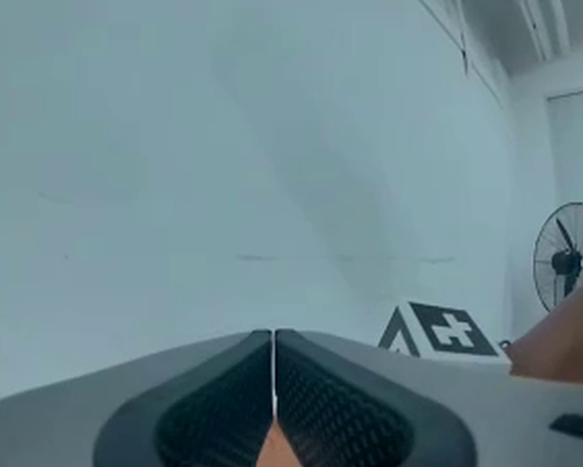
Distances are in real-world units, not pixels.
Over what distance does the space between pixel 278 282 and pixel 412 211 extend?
0.543 m

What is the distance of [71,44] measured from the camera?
0.333 m

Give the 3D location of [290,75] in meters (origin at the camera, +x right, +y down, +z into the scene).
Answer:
(0.000, -0.330, 0.597)

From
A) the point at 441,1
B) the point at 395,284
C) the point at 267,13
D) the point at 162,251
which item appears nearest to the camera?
the point at 162,251

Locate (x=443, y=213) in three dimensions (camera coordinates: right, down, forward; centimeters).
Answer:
(56.1, -6.2, 109.6)

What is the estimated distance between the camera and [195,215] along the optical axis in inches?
19.16

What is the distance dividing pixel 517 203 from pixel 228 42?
240.2 cm

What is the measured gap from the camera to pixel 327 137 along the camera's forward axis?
0.675 meters

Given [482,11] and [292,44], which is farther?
[482,11]

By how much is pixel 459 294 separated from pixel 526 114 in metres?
1.760

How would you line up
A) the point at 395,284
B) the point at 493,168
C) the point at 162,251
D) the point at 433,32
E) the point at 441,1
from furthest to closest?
the point at 493,168 → the point at 441,1 → the point at 433,32 → the point at 395,284 → the point at 162,251

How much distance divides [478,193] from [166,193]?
144.4 cm

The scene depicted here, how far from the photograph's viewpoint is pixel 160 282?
0.455 m

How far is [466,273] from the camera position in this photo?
4.216 ft

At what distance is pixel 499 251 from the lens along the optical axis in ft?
5.471

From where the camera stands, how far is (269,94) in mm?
567

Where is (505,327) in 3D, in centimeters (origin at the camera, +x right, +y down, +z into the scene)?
(148.2, 69.0, 195.4)

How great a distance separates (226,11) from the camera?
488mm

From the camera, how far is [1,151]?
0.296 metres

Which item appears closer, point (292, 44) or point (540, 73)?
point (292, 44)

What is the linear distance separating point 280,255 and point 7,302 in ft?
1.472

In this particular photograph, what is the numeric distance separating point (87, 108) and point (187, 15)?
244 millimetres

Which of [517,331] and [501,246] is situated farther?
[517,331]
